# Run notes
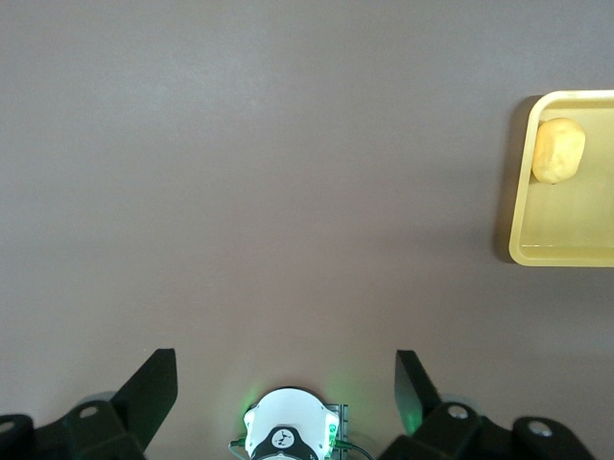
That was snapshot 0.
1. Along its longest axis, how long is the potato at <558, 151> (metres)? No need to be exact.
0.09 meters
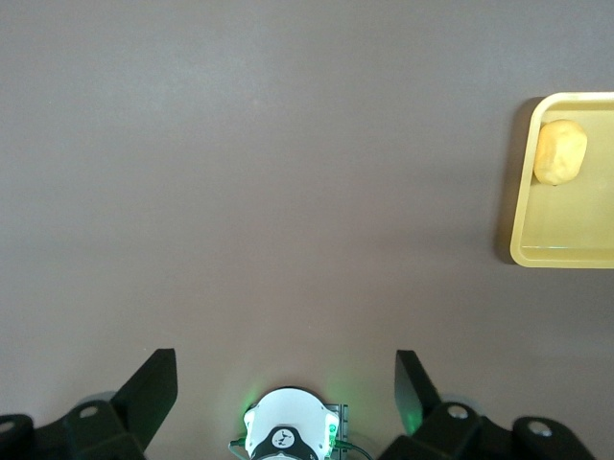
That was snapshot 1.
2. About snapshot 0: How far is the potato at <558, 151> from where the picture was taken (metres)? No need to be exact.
0.52 meters
